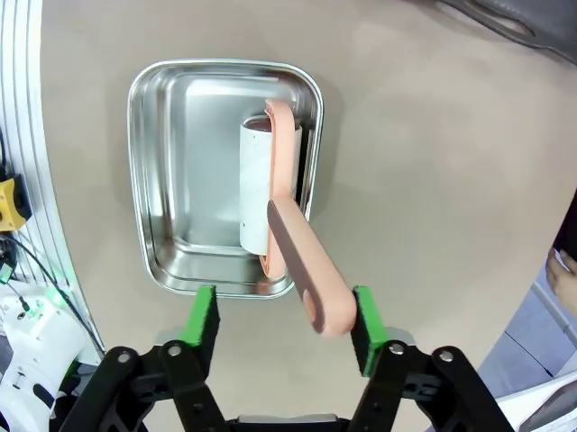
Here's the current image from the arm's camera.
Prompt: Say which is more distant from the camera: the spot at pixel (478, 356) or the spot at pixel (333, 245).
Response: spot at pixel (478, 356)

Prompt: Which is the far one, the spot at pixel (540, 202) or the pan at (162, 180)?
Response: spot at pixel (540, 202)

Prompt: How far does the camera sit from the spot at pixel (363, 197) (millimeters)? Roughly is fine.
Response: 290

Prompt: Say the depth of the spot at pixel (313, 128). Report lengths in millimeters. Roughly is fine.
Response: 205

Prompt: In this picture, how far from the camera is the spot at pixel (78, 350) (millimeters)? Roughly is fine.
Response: 549

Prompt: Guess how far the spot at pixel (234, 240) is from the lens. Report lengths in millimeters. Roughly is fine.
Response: 303

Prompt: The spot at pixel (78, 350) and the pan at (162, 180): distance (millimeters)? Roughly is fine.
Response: 541

